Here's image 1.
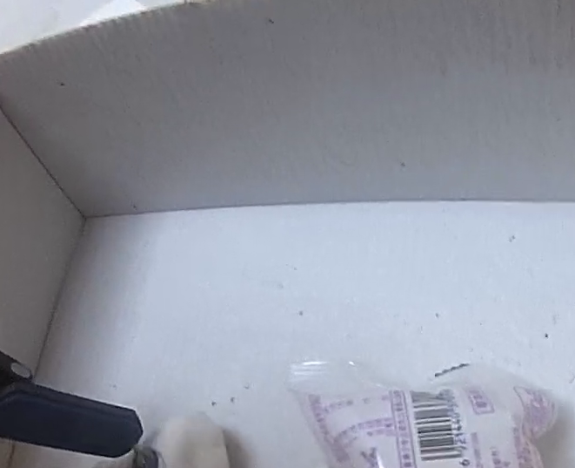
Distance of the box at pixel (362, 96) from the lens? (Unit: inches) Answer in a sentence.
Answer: The distance between the lens and the box at pixel (362, 96) is 9 inches.
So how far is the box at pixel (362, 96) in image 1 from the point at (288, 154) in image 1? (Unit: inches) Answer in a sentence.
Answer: Taking depth into account, the box at pixel (362, 96) in image 1 and the point at (288, 154) in image 1 are 2 inches apart.
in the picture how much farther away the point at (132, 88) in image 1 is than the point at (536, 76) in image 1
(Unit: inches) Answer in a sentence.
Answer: From the viewpoint, the point at (132, 88) in image 1 is farther than the point at (536, 76) in image 1 by approximately 2 inches.
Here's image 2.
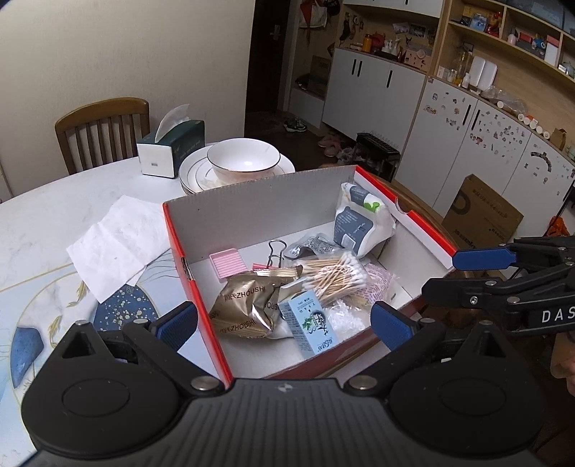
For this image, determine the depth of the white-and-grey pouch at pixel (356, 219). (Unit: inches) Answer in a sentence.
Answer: The white-and-grey pouch at pixel (356, 219) sits 13 inches from the camera.
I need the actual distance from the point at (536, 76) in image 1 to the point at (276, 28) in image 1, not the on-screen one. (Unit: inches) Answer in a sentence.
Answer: The 3D distance between the point at (536, 76) in image 1 and the point at (276, 28) in image 1 comes to 3 inches.
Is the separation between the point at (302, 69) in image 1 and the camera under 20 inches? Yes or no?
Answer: Yes.
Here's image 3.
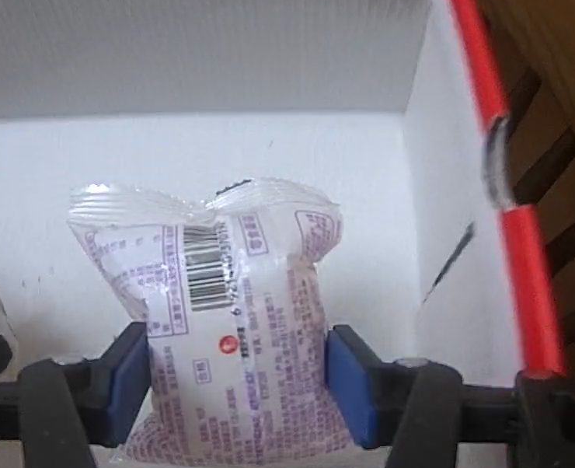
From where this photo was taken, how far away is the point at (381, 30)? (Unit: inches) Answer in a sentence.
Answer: The distance from the camera to the point at (381, 30) is 9 inches.
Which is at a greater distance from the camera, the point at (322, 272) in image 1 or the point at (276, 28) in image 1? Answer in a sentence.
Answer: In terms of distance to the camera, between the point at (322, 272) in image 1 and the point at (276, 28) in image 1 the larger belongs to the point at (322, 272) in image 1.
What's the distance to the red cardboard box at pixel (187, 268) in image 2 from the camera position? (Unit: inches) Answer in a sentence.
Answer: The distance from the camera to the red cardboard box at pixel (187, 268) in image 2 is 9 inches.
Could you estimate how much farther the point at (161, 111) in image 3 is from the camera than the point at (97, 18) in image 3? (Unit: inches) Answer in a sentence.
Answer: Seen from the camera, the point at (161, 111) in image 3 lies further off than the point at (97, 18) in image 3 by about 2 inches.
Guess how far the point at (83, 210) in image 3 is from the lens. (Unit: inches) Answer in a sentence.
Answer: The distance from the camera to the point at (83, 210) in image 3 is 6 inches.
